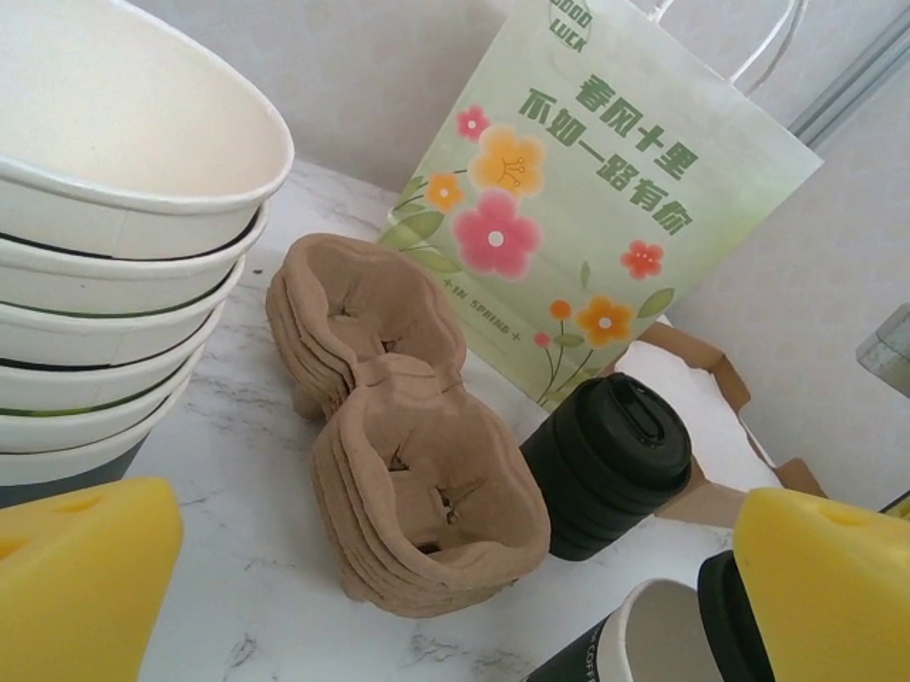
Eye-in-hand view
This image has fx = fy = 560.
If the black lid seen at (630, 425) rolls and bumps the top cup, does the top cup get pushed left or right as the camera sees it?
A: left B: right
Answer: A: left
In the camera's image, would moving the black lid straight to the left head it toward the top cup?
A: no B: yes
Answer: B: yes
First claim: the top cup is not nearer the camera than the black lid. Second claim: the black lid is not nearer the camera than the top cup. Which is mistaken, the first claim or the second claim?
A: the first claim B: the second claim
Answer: A: the first claim
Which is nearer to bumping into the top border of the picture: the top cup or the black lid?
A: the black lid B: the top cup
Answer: B: the top cup
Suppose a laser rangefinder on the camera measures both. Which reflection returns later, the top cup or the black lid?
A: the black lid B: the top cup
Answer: A: the black lid
